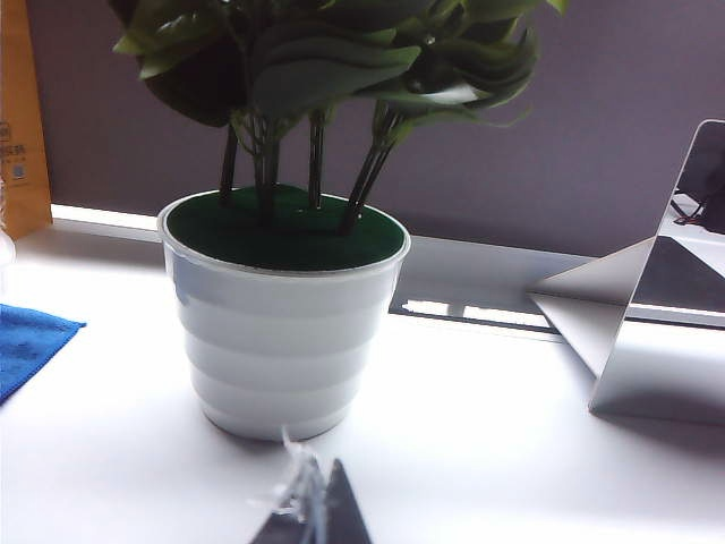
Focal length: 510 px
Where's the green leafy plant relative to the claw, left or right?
left
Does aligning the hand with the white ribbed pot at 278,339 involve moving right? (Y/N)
N
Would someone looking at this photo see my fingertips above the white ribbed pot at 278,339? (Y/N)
N
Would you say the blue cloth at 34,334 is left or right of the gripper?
left
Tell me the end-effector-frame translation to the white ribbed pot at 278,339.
left by 46 mm / down by 96 mm / forward by 173 mm
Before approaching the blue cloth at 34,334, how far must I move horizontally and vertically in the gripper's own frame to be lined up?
left by 259 mm / down by 160 mm
